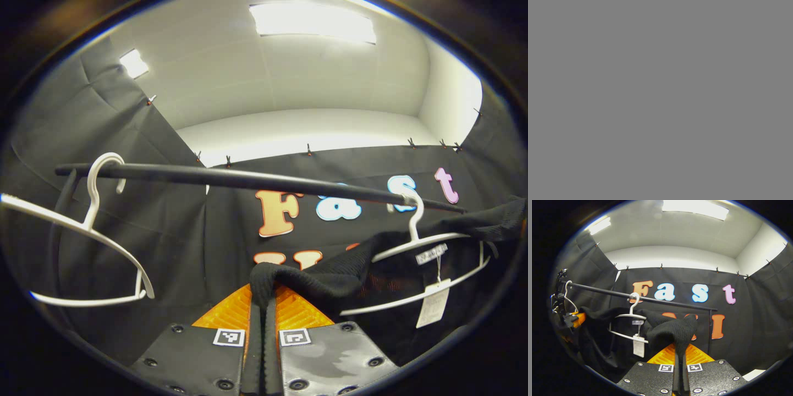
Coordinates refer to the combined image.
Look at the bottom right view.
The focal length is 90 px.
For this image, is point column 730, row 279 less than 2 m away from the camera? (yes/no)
Yes
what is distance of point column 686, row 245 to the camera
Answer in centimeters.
197.4 cm
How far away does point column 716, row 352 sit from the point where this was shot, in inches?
24.4 in
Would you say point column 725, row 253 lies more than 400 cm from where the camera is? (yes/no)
No
